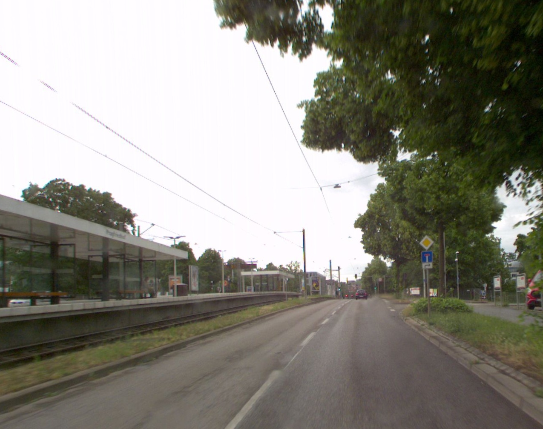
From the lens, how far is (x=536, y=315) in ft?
20.4

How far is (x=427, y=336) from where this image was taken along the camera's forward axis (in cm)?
1038

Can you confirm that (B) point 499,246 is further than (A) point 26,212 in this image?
Yes

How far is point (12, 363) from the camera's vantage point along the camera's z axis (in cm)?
894

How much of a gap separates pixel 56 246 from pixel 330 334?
12.0 meters

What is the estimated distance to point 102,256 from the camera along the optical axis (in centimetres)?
2173

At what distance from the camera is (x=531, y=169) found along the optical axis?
656 cm

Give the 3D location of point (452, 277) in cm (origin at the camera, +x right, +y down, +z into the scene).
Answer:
(2503, 828, 5279)

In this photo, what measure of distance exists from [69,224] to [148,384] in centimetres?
990

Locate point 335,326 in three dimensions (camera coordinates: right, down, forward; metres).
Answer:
(2.37, 4.00, 14.43)

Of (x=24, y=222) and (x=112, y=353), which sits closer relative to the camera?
(x=112, y=353)

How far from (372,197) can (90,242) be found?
1032 inches

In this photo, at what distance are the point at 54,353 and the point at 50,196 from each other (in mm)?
50378

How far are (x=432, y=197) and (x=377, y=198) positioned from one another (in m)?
22.4

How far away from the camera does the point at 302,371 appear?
22.7 ft

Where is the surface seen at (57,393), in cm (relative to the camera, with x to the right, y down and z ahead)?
(-311, 266, 651)

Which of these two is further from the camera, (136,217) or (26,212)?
(136,217)

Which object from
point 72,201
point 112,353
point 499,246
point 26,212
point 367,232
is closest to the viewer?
point 112,353

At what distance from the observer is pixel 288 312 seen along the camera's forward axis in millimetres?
25202

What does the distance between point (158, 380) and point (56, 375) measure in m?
1.60

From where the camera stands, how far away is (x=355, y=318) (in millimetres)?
18125

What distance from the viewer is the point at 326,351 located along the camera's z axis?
8.87 m

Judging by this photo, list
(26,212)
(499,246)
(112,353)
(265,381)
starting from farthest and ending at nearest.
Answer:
(499,246), (26,212), (112,353), (265,381)
